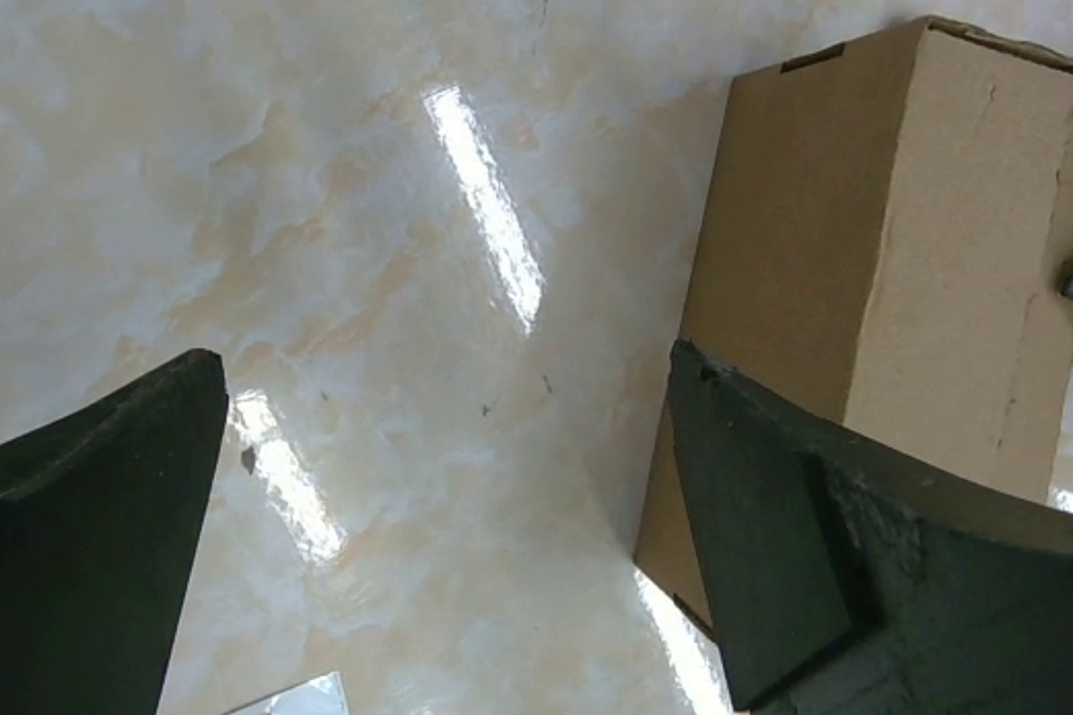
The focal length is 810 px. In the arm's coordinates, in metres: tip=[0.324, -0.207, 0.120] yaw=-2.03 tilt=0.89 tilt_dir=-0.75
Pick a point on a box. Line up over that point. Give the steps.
Box: pixel (894, 223)
Going straight down, the gripper lands at: (333, 319)
Gap right in the picture ≈ 0.135 m
Gap up in the picture ≈ 0.029 m
Picture right, in the arm's axes = (cos(yaw), sin(yaw)) = (cos(-2.03), sin(-2.03)) = (-0.443, -0.896)
Picture up, in the arm's axes = (-sin(yaw), cos(yaw)) = (0.896, -0.443)
Move = gap right * picture right + gap up * picture up = 0.135 * (-0.443, -0.896) + 0.029 * (0.896, -0.443) = (-0.034, -0.134) m
Target = tip + move = (0.324, -0.207) + (-0.034, -0.134) = (0.290, -0.341) m
Length of the move = sqrt((-0.034)^2 + (-0.134)^2) = 0.138 m
Lined up before the move (within 0.02 m)? 0.138 >= 0.02, so no
